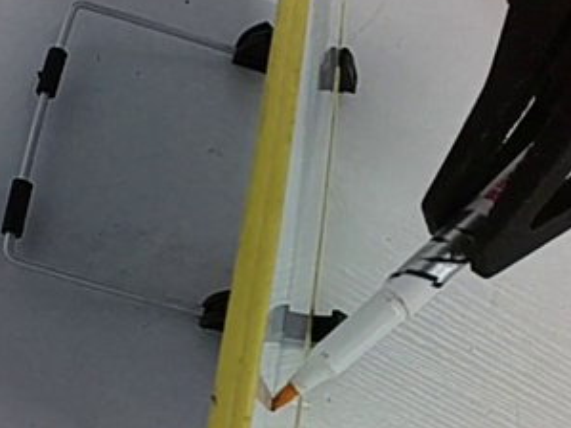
Which would the camera see as farther away: the marker at pixel 392,304 or the spot at pixel 102,186?
(A) the spot at pixel 102,186 (B) the marker at pixel 392,304
(A) the spot at pixel 102,186
Which would the camera see as farther away: the spot at pixel 260,48 or the spot at pixel 459,8?
(A) the spot at pixel 459,8 (B) the spot at pixel 260,48
(A) the spot at pixel 459,8
Which would the camera see as farther away: the spot at pixel 539,224 or the spot at pixel 442,98?
(A) the spot at pixel 539,224 (B) the spot at pixel 442,98
(B) the spot at pixel 442,98
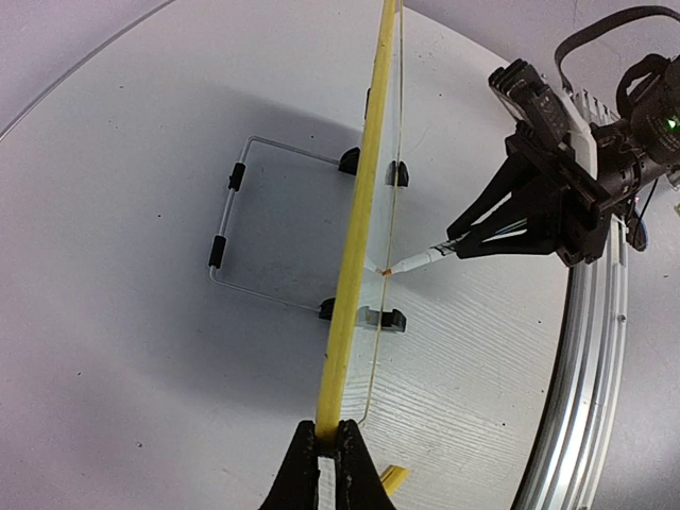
Which would the camera see as farther away: the spot at pixel 228,90 or the spot at pixel 250,401?
(A) the spot at pixel 228,90 (B) the spot at pixel 250,401
(A) the spot at pixel 228,90
Which would the camera see as farther away: the spot at pixel 221,445 or the spot at pixel 440,361?
(A) the spot at pixel 440,361 (B) the spot at pixel 221,445
(A) the spot at pixel 440,361
Which would the camera see as farther away: the spot at pixel 457,360 or the spot at pixel 289,19?
(A) the spot at pixel 457,360 (B) the spot at pixel 289,19
(B) the spot at pixel 289,19
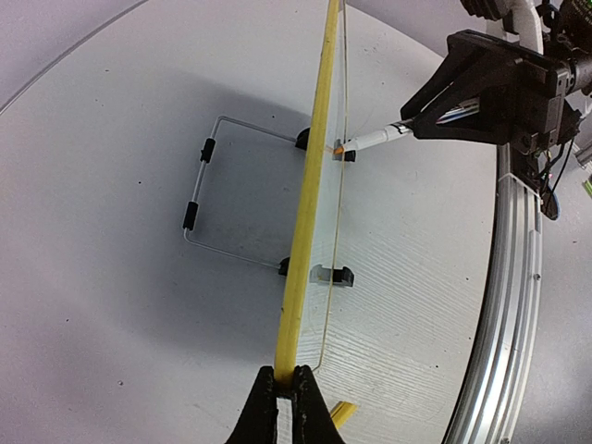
Which would the camera see as farther away: the spot at pixel 67,336 or the spot at pixel 483,186?
(A) the spot at pixel 67,336 (B) the spot at pixel 483,186
(B) the spot at pixel 483,186
Which would the camera see as farther away: the spot at pixel 338,365 or the spot at pixel 261,187?
(A) the spot at pixel 261,187 (B) the spot at pixel 338,365
(A) the spot at pixel 261,187
Which would the camera see as farther away: the spot at pixel 158,273 or the spot at pixel 248,82?
(A) the spot at pixel 248,82 (B) the spot at pixel 158,273
(A) the spot at pixel 248,82
